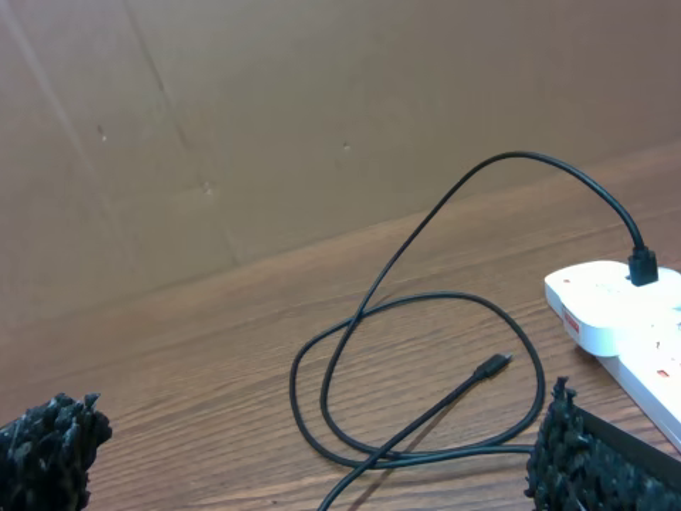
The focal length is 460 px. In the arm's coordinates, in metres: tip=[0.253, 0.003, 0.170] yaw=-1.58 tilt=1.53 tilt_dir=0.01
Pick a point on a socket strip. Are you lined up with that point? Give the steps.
Socket strip: pixel (664, 348)
Where the gripper would land if lowered vertically: below the picture
Gap right in the picture ≈ 0.166 m
Gap up in the picture ≈ 0.153 m
Picture right, in the arm's axes = (cos(yaw), sin(yaw)) = (cos(-1.58), sin(-1.58)) = (-0.009, -1.000)
Picture up, in the arm's axes = (-sin(yaw), cos(yaw)) = (1.000, -0.009)
Move = gap right * picture right + gap up * picture up = 0.166 * (-0.009, -1.000) + 0.153 * (1.000, -0.009) = (0.152, -0.167) m
Target = tip + move = (0.253, 0.003) + (0.152, -0.167) = (0.405, -0.164) m
Distance to move = sqrt(0.152^2 + (-0.167)^2) = 0.226 m
Lined up (within 0.02 m)? 0.226 >= 0.02, so no
